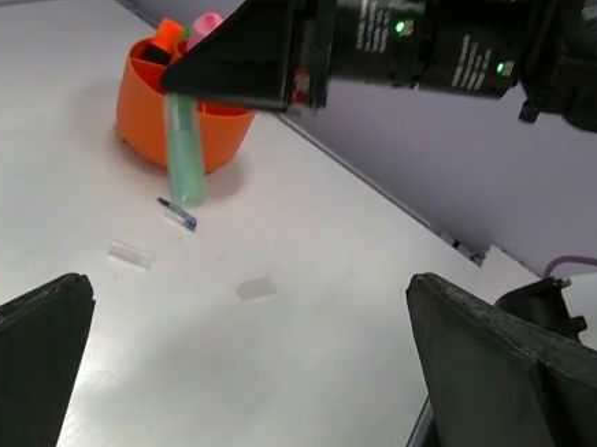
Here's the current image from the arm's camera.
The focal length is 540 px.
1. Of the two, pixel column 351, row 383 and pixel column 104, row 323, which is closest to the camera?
Pixel column 104, row 323.
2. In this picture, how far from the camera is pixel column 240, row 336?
About 47.1 cm.
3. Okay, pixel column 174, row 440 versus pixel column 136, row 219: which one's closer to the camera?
Pixel column 174, row 440.
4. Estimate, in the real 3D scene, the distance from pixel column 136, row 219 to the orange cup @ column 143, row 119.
About 10.5 cm.
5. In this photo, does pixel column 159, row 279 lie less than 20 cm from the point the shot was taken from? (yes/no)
No.
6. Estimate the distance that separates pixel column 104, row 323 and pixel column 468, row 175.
About 53.3 cm.
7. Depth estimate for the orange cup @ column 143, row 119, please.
About 54.0 cm.
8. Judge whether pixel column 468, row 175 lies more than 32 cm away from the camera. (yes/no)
Yes.
